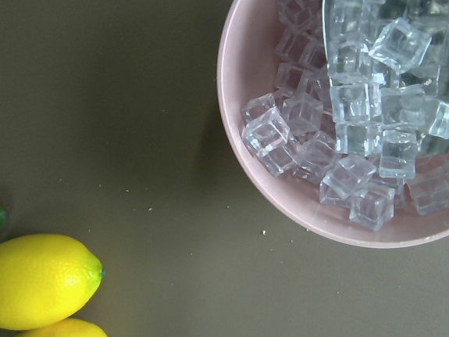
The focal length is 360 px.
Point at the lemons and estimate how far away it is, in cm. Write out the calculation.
Location: (47, 278)
Edge pixels: (51, 234), (51, 324)
Apparent size = 324 - 234 = 90 px
Actual size ≈ 6.5 cm
Distance from the camera = focal length * actual size / apparent size = 360 * 6.5 / 90 = 26.0 cm
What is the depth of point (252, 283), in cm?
32.2
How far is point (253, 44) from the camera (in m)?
0.257
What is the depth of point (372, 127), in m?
0.226
